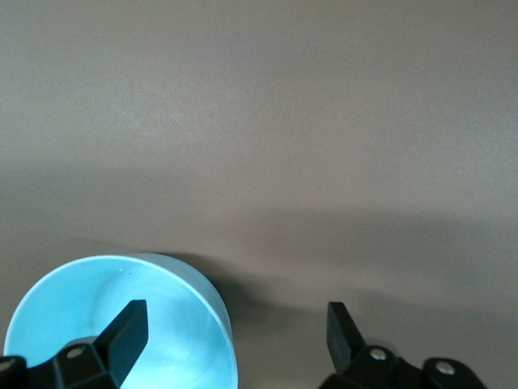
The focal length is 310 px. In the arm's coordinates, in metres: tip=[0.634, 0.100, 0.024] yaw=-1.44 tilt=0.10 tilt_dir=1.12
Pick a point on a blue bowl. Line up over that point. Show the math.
Blue bowl: at (188, 354)
Spot straight below the gripper: (246, 292)
Error right in the picture ≈ -0.036 m
Error up in the picture ≈ -0.039 m
Picture right, in the arm's axes = (cos(yaw), sin(yaw)) = (cos(-1.44), sin(-1.44)) = (0.130, -0.991)
Picture up, in the arm's axes = (-sin(yaw), cos(yaw)) = (0.991, 0.130)
Move = error right × picture right + error up × picture up = -0.036 × (0.130, -0.991) + (-0.039) × (0.991, 0.130) = (-0.043, 0.031) m
Target = tip + move = (0.634, 0.100) + (-0.043, 0.031) = (0.591, 0.131) m
Length of the move = √((-0.043)² + 0.031²) = 0.053 m
Lined up already (within 0.02 m)? 0.053 ≥ 0.02, so no
